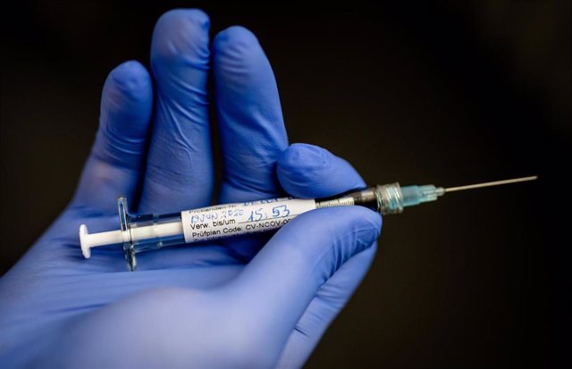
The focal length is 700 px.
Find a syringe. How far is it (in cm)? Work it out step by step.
Location: (251, 215)
Endpoints: (79, 240), (534, 176)
Span in the image = √((534 − 79)² + (240 − 176)²) = 459 px
Actual span ≈ 12.5 cm
Depth = focal length × actual span / span in the image = 700 × 12.5 / 459 = 19.1 cm
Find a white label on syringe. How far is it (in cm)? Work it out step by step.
Location: (241, 217)
Endpoints: (182, 228), (315, 205)
Span in the image = √((315 − 182)² + (228 − 205)²) = 135 px
Actual span ≈ 3.6 cm
Depth = focal length × actual span / span in the image = 700 × 3.6 / 135 = 18.7 cm
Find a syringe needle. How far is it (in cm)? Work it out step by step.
Location: (491, 183)
Endpoints: (445, 190), (537, 177)
Span in the image = √((537 − 445)² + (190 − 177)²) = 93 px
Actual span ≈ 2.6 cm
Depth = focal length × actual span / span in the image = 700 × 2.6 / 93 = 19.6 cm
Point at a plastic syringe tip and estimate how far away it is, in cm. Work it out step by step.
Location: (420, 194)
Endpoints: (403, 197), (444, 190)
Span in the image = √((444 − 403)² + (197 − 190)²) = 42 px
Actual span ≈ 1.2 cm
Depth = focal length × actual span / span in the image = 700 × 1.2 / 42 = 20.0 cm
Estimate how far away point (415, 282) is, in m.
0.225
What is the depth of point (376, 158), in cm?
23.3
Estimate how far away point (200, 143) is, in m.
0.198
